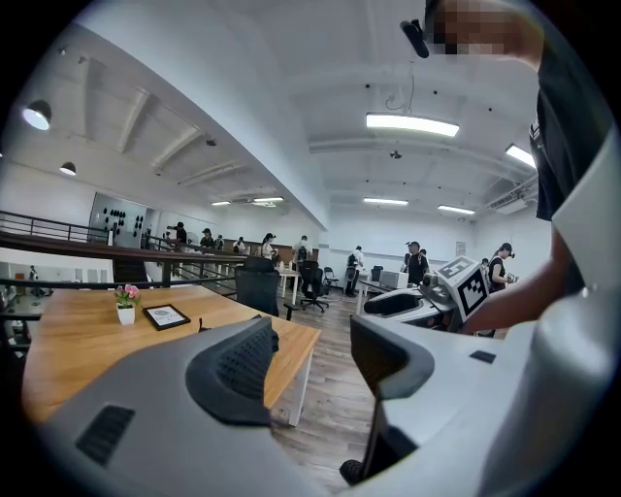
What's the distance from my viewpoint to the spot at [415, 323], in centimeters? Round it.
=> It's 16 centimeters away.
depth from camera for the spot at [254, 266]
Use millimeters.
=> Maybe 1544 millimeters.
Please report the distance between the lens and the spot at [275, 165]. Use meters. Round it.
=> The spot at [275, 165] sits about 1.83 meters away.
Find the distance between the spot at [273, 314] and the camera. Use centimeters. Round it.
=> Roughly 144 centimeters from the viewpoint.
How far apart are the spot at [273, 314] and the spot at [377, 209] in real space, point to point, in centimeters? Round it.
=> Around 456 centimeters.
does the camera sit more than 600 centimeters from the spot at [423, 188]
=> no
